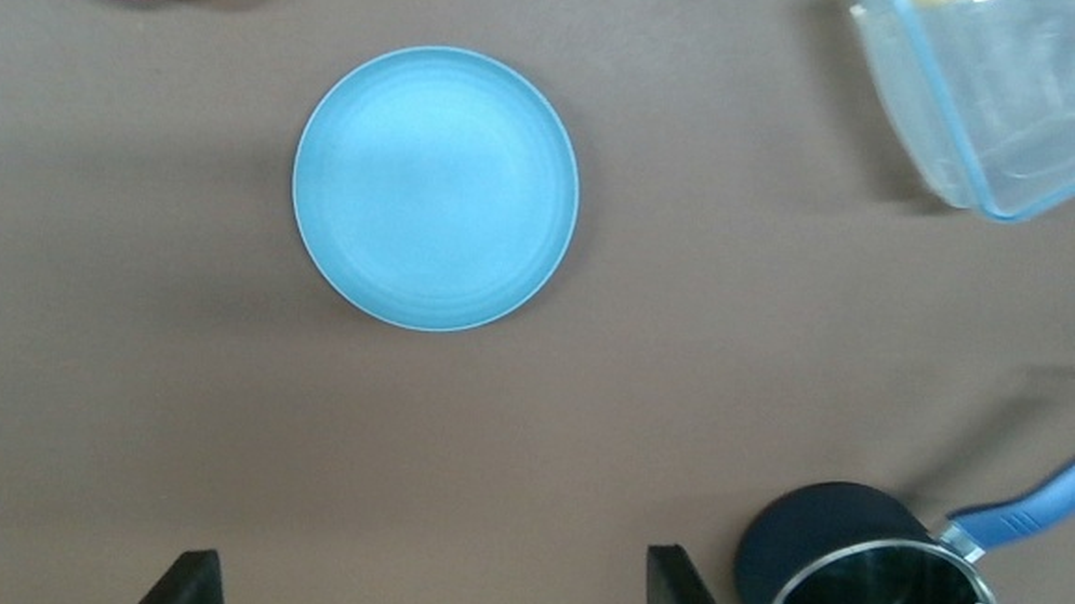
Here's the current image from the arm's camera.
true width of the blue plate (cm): 20.5
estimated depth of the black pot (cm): 55.2
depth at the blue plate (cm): 52.3
